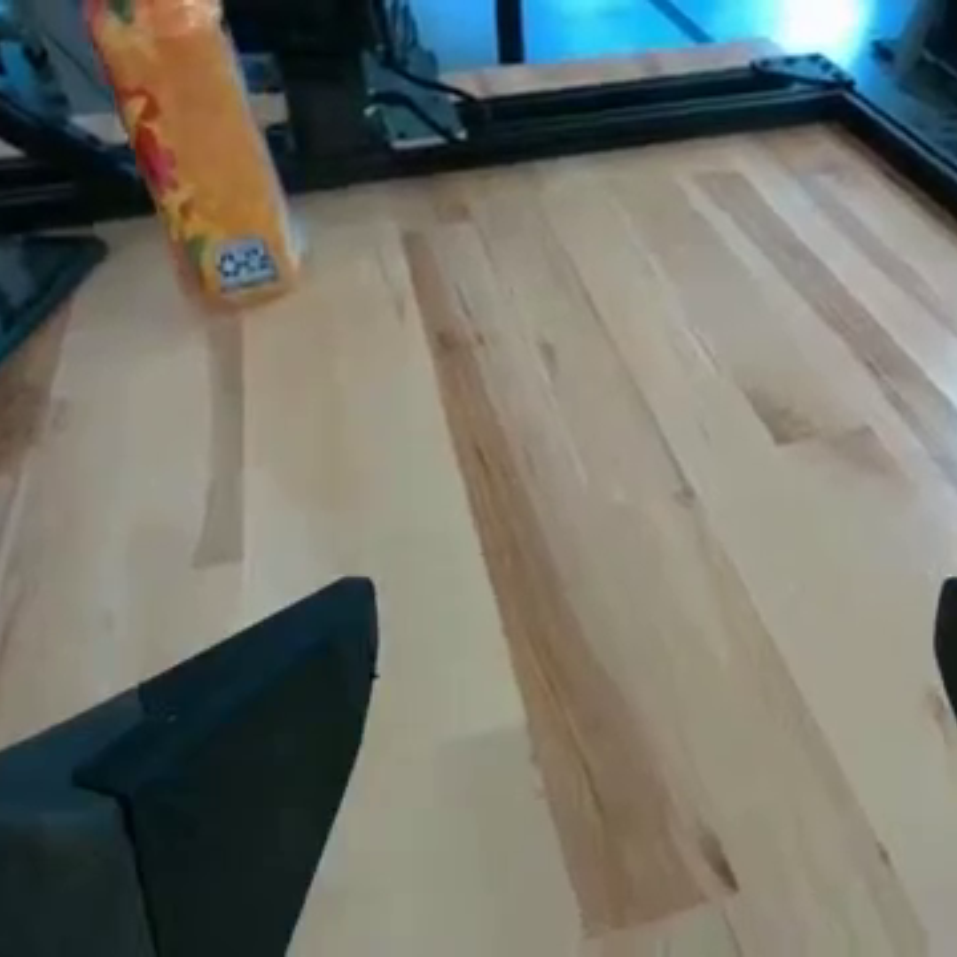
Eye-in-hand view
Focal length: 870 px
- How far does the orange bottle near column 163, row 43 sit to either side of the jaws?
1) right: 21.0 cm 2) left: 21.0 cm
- 2
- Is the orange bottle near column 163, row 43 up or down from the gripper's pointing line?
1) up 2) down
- 1
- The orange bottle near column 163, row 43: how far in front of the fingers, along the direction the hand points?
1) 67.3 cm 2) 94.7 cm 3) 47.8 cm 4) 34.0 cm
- 4
